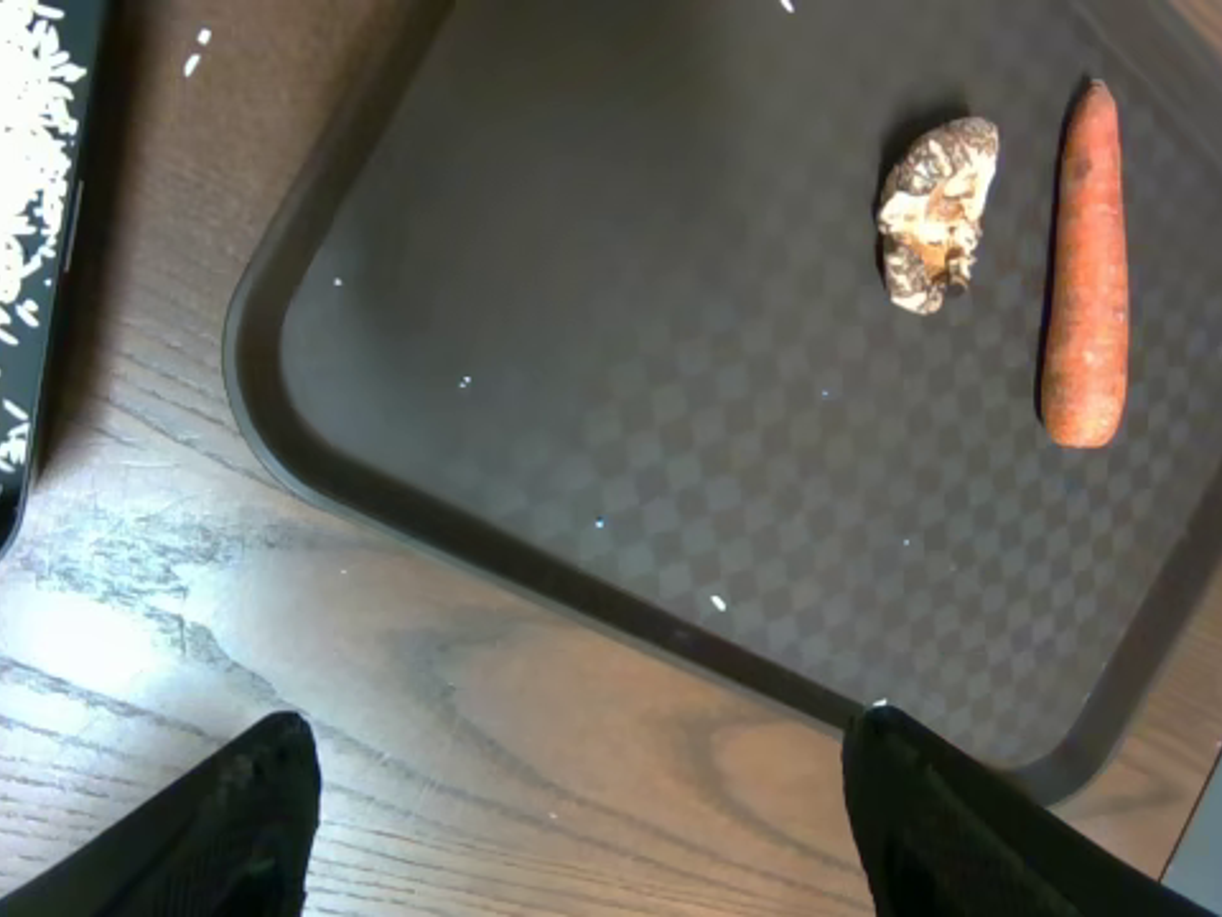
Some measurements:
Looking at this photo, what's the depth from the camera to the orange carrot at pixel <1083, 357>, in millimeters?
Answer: Roughly 314mm.
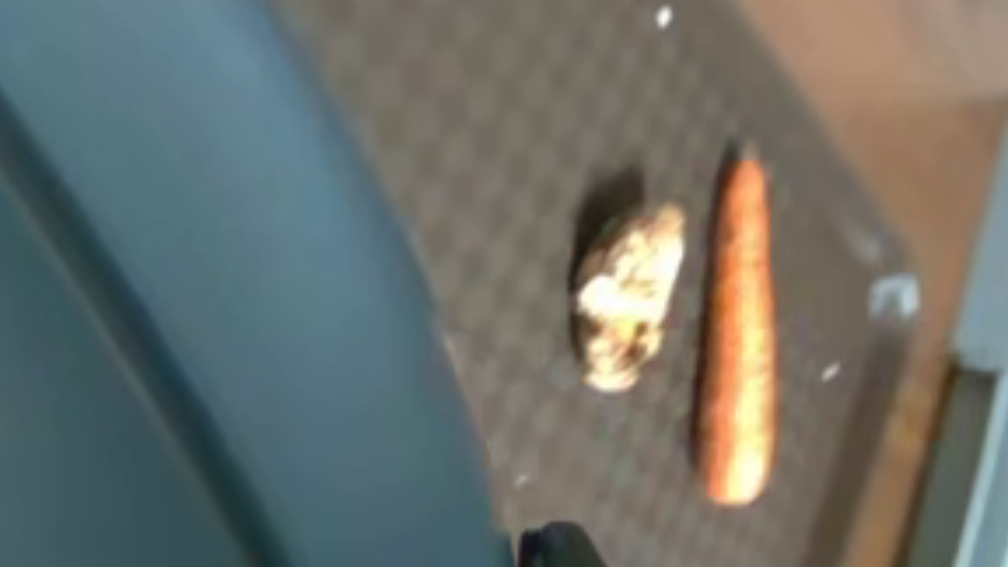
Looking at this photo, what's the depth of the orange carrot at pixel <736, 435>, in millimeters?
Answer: Roughly 444mm.
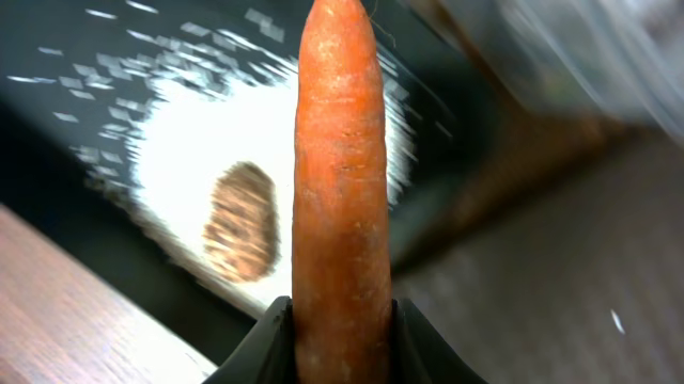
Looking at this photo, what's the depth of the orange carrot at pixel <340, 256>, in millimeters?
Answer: Roughly 77mm.
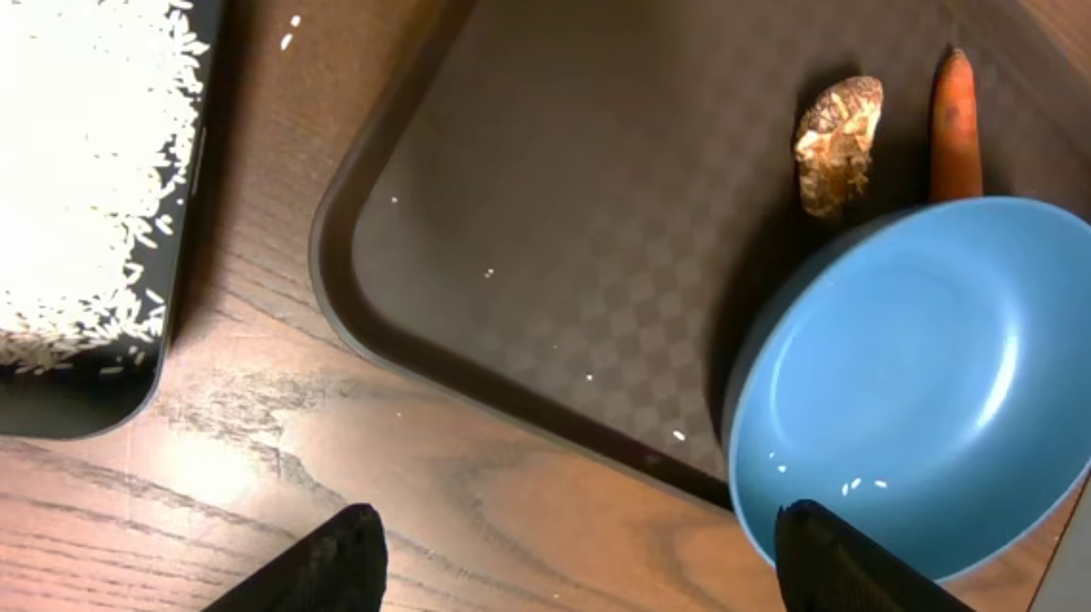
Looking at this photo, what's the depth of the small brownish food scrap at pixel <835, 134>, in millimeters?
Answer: Roughly 282mm.
